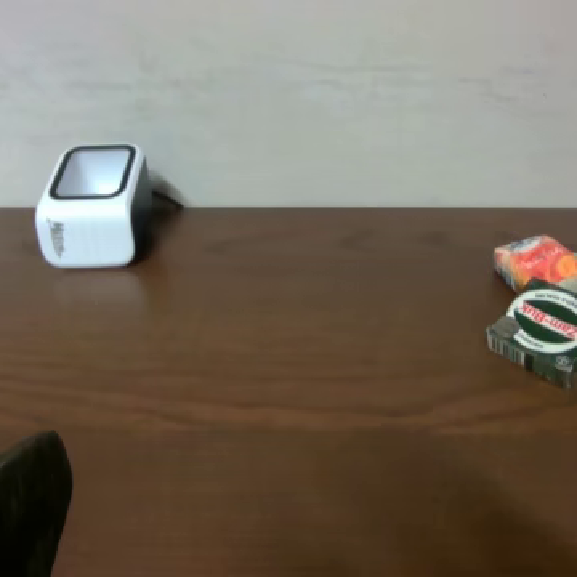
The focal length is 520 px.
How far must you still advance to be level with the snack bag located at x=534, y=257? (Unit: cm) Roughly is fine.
34
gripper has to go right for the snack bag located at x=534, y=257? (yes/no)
Yes.
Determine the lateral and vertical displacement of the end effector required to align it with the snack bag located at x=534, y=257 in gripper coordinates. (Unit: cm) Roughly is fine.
right by 17, down by 9
